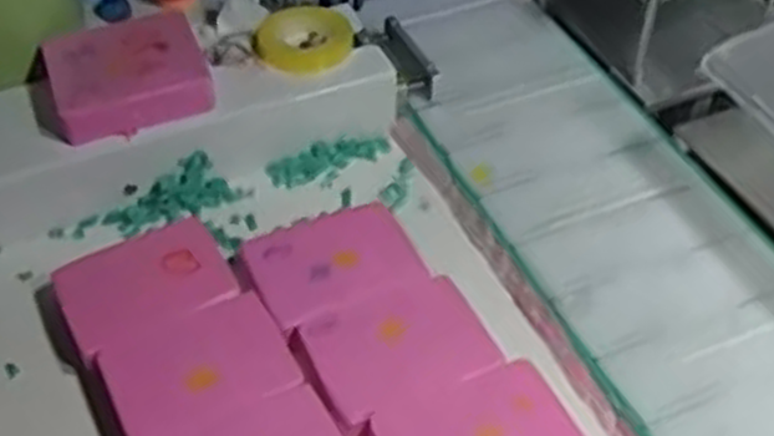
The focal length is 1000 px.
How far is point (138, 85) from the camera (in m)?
0.507
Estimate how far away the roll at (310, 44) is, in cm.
54.6
